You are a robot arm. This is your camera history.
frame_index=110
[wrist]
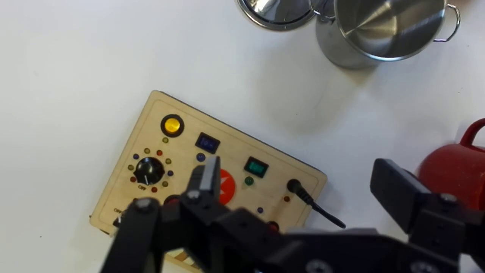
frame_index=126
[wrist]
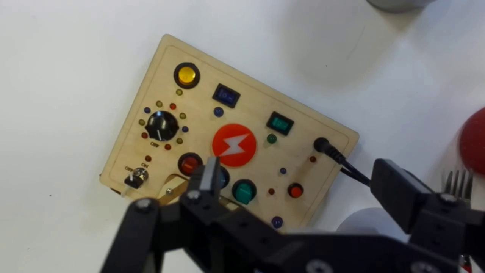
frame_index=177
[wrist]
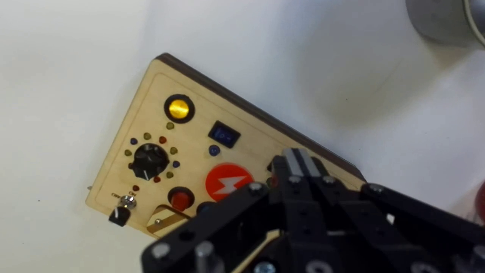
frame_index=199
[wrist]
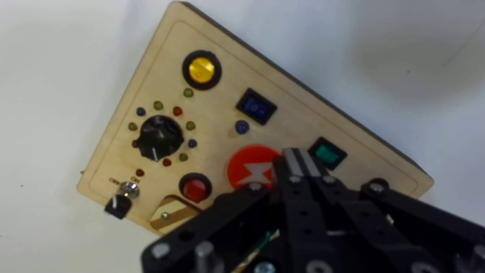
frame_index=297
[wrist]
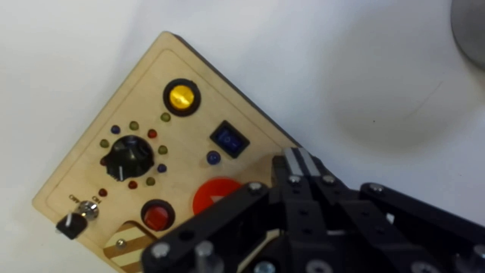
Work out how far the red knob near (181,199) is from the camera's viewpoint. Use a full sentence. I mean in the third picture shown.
The red knob near (181,199) sits 8.8 in from the camera.
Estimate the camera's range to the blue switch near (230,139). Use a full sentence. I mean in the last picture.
In camera coordinates, the blue switch near (230,139) has a depth of 6.6 in.
